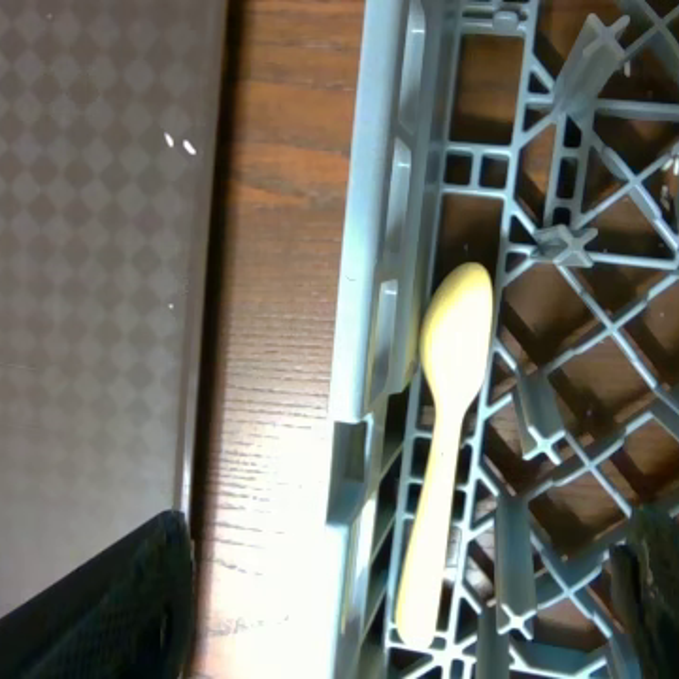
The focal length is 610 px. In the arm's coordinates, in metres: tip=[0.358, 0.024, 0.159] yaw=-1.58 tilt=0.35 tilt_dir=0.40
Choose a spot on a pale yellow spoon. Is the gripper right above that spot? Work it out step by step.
Pale yellow spoon: at (459, 321)
Spot straight below the gripper: (449, 395)
Error right in the picture ≈ 0.004 m
Error up in the picture ≈ 0.027 m
Picture right, in the arm's axes = (cos(yaw), sin(yaw)) = (cos(-1.58), sin(-1.58)) = (-0.009, -1.000)
Picture up, in the arm's axes = (-sin(yaw), cos(yaw)) = (1.000, -0.009)
Move = error right × picture right + error up × picture up = 0.004 × (-0.009, -1.000) + 0.027 × (1.000, -0.009) = (0.027, -0.004) m
New position = tip + move = (0.358, 0.024) + (0.027, -0.004) = (0.385, 0.020) m
Distance to move = √(0.027² + (-0.004)²) = 0.027 m
Lined up (within 0.02 m)? 0.027 ≥ 0.02, so no
